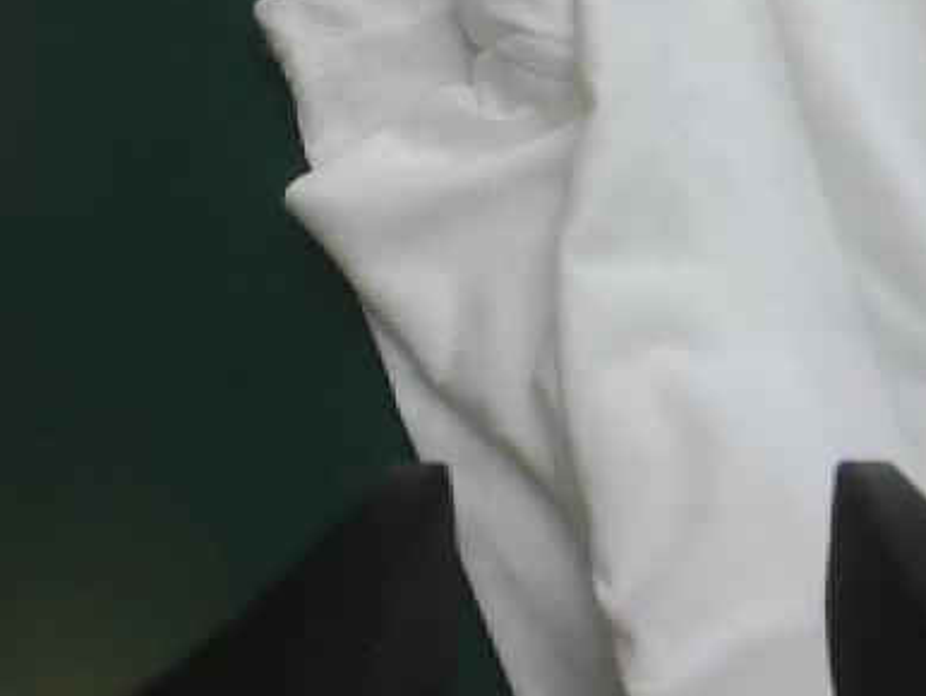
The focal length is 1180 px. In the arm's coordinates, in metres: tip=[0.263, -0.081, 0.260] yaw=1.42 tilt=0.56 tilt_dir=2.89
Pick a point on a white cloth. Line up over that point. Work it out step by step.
White cloth: at (915, 90)
Spot straight below the gripper: (610, 505)
Gap right in the image ~ 0.085 m
Gap up in the image ~ 0.107 m
Image right, in the arm's axes = (cos(yaw), sin(yaw)) = (cos(1.42), sin(1.42)) = (0.150, 0.989)
Image up, in the arm's axes = (-sin(yaw), cos(yaw)) = (-0.989, 0.150)
Move = gap right * image right + gap up * image up = 0.085 * (0.150, 0.989) + 0.107 * (-0.989, 0.150) = (-0.093, 0.100) m
New position = tip + move = (0.263, -0.081) + (-0.093, 0.100) = (0.170, 0.019) m
Distance to move = sqrt((-0.093)**2 + 0.100**2) = 0.137 m
Lined up to begin with (within 0.02 m)? 0.137 >= 0.02, so no
